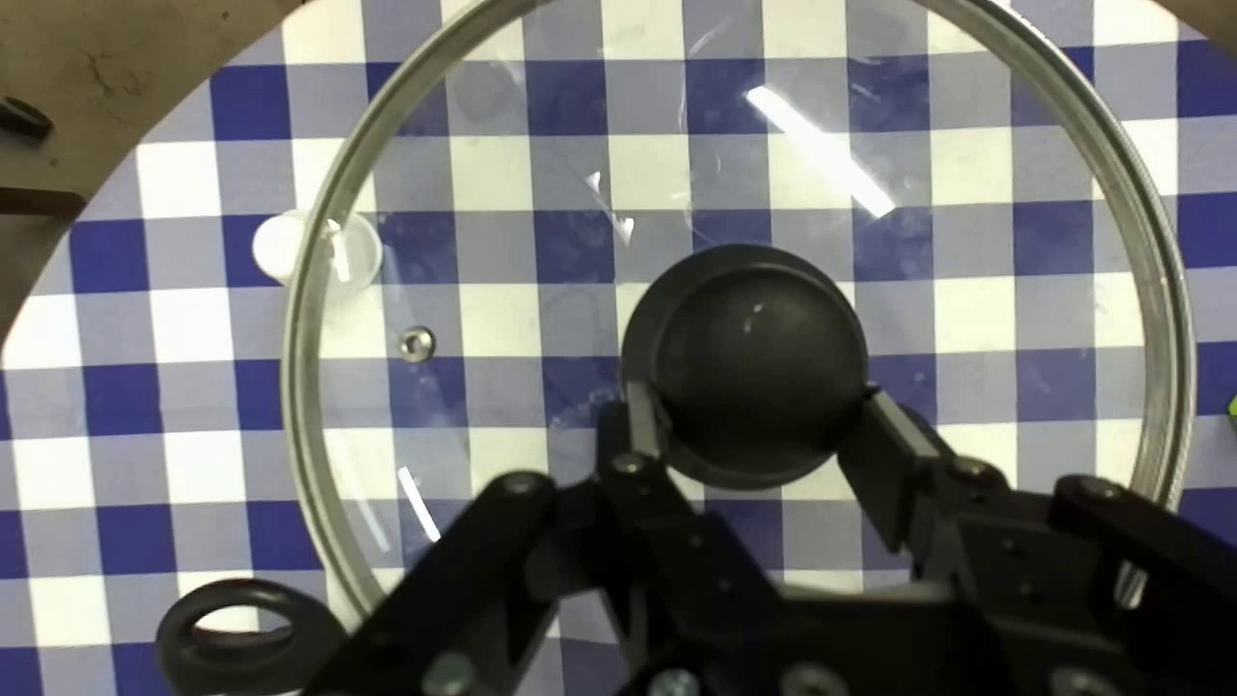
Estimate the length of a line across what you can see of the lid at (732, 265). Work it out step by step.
Real size ≈ 24.9 cm
Edges: (288, 324), (1163, 209)
Size in the image = sqrt((1163 - 288)^2 + (324 - 209)^2) = 883 px
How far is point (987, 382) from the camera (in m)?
0.393
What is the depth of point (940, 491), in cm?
12.1
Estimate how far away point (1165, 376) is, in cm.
19.8
